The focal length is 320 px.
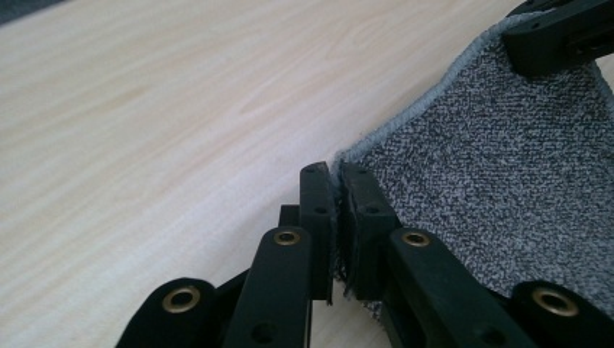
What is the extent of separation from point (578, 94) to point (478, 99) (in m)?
0.042

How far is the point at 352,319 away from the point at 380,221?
88 millimetres

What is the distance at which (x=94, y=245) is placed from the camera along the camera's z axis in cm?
15.6

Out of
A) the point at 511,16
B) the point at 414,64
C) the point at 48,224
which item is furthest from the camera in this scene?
the point at 414,64

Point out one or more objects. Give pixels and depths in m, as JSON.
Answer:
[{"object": "towel", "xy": [493, 167], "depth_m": 0.121}]

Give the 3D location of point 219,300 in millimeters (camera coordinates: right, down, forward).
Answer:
(-17, 25, 62)

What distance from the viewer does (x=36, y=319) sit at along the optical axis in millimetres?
140

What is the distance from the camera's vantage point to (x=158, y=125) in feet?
0.623

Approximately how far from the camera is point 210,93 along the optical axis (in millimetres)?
203

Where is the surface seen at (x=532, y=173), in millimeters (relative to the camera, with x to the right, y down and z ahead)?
(89, 0, 123)

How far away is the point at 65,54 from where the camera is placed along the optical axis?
215mm

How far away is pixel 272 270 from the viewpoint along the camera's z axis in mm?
62

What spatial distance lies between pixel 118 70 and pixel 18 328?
155 mm

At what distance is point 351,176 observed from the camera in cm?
9.5

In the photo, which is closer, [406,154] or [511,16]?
[406,154]

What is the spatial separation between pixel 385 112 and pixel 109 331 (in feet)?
0.613

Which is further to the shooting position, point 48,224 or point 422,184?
point 48,224

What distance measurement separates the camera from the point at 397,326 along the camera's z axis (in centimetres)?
6.8
